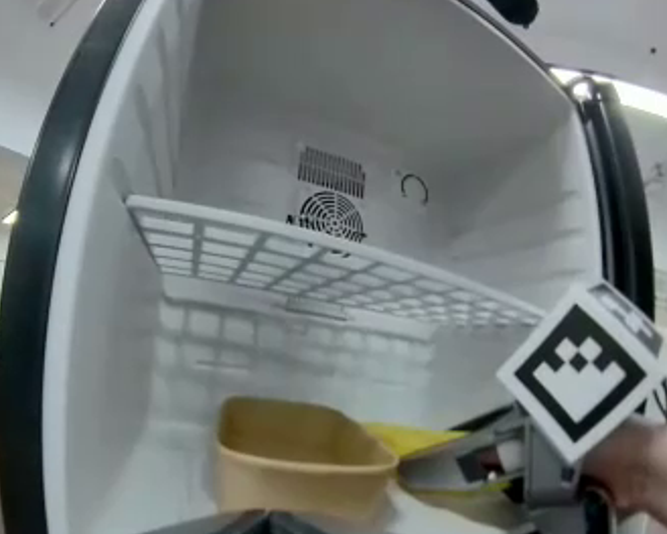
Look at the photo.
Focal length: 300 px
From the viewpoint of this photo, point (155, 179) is 19.3 cm away.
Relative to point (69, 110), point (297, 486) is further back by 3.3 cm.
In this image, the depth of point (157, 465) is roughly 16.5 cm.
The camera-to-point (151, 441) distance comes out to 20.2 cm.
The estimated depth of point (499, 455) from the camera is 17.2 cm.
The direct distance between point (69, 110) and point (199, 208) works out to 7.4 cm.
